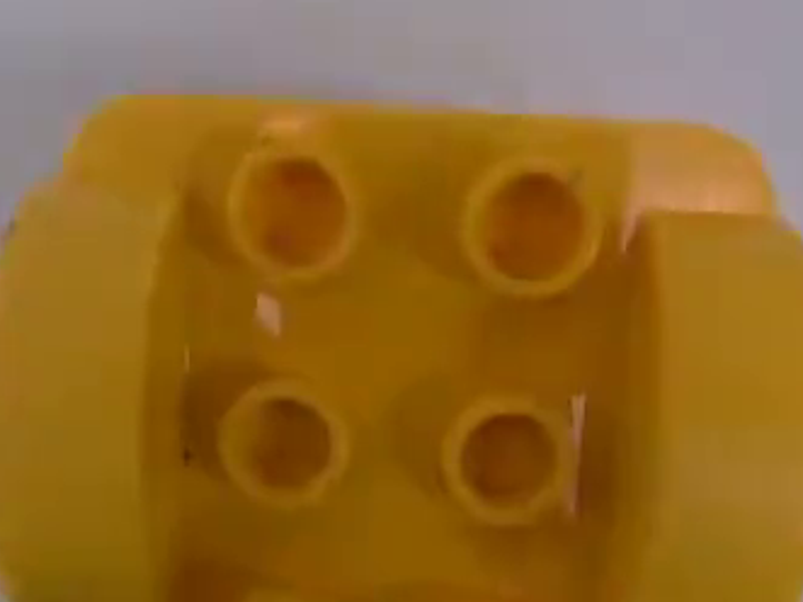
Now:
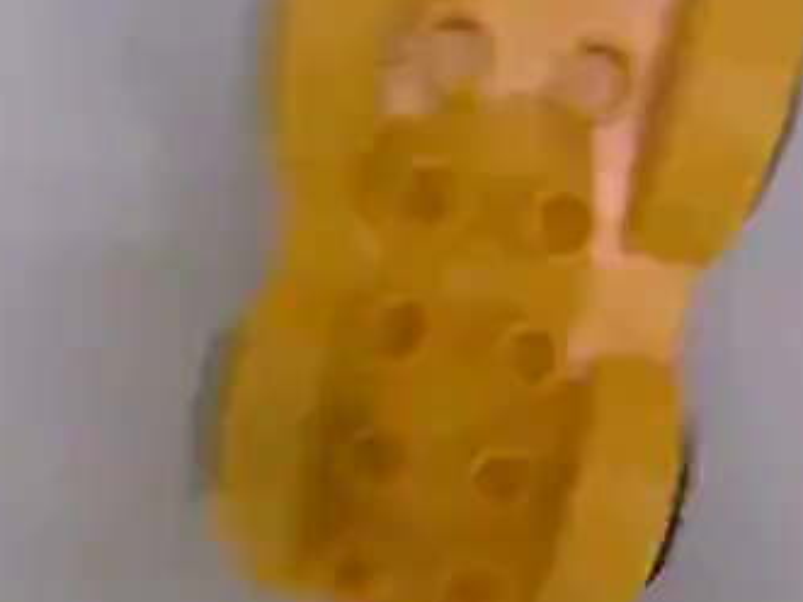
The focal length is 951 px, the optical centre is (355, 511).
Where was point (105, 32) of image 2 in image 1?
out of view
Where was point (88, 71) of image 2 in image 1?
out of view
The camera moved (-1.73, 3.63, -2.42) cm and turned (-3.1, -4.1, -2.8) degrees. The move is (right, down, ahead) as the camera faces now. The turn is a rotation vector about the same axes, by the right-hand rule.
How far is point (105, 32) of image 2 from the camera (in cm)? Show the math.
Match in image 1: out of view, so can't triangulate
Depth by eye: about 13.9 cm
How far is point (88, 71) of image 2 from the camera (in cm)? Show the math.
Match in image 1: out of view, so can't triangulate
Depth by eye: about 14.1 cm
